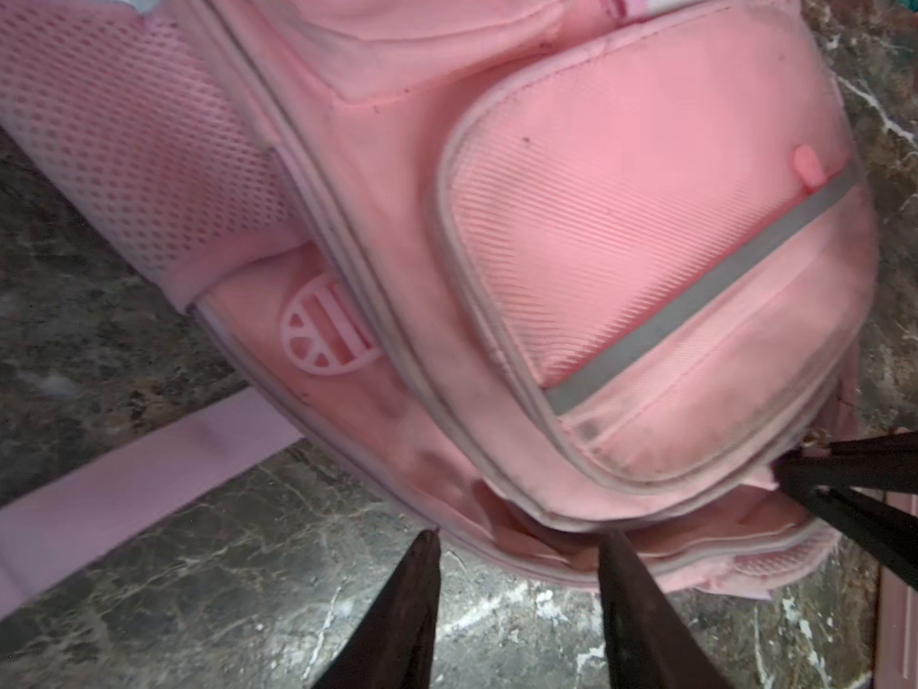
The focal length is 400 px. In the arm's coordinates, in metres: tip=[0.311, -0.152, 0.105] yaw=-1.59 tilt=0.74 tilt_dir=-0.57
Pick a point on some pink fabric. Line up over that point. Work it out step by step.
Pink fabric: at (192, 452)
Going straight down, the gripper lands at: (422, 476)
Gap right in the image ≈ -0.083 m
Gap up in the image ≈ 0.014 m
Image right, in the arm's axes = (cos(yaw), sin(yaw)) = (cos(-1.59), sin(-1.59)) = (-0.019, -1.000)
Image up, in the arm's axes = (-sin(yaw), cos(yaw)) = (1.000, -0.019)
Move = gap right × image right + gap up × image up = -0.083 × (-0.019, -1.000) + 0.014 × (1.000, -0.019) = (0.016, 0.083) m
Target = tip + move = (0.311, -0.152) + (0.016, 0.083) = (0.327, -0.069) m
Length of the move = √(0.016² + 0.083²) = 0.085 m
Lined up before moving (within 0.02 m)? 0.085 ≥ 0.02, so no
